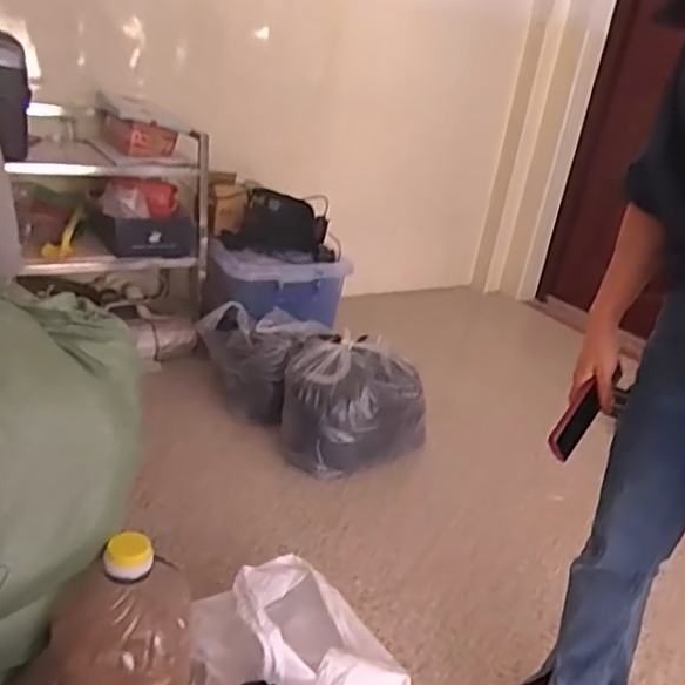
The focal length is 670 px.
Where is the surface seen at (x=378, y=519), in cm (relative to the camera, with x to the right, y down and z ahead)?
(8.7, 43.9, 160.1)

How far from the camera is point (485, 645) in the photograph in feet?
4.175

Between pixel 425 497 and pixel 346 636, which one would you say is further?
pixel 425 497

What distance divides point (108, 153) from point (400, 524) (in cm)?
132.6

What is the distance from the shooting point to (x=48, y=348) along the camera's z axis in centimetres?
82.8

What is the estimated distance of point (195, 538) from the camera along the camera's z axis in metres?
1.440

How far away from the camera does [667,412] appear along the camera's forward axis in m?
0.840

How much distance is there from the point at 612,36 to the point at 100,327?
2392mm

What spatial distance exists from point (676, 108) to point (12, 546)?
886mm

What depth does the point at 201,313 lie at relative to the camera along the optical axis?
2085 millimetres

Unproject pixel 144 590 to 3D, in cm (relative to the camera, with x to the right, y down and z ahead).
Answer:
(-26.4, 33.4, 86.6)

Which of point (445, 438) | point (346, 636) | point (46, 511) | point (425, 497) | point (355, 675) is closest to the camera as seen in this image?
point (46, 511)

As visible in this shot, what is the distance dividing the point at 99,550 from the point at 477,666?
29.86 inches

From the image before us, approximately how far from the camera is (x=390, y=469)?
5.807ft

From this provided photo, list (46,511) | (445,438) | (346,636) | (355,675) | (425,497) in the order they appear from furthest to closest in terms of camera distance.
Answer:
1. (445,438)
2. (425,497)
3. (346,636)
4. (355,675)
5. (46,511)

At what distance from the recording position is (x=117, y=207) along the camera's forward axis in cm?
175.4

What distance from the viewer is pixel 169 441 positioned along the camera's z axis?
175.9cm

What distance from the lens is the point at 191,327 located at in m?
2.115

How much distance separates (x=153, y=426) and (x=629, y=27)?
2.208 meters

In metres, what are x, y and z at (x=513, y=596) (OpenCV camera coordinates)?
(0.373, 0.560, 1.410)

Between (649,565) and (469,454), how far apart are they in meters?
0.918

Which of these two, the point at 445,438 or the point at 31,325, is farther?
the point at 445,438
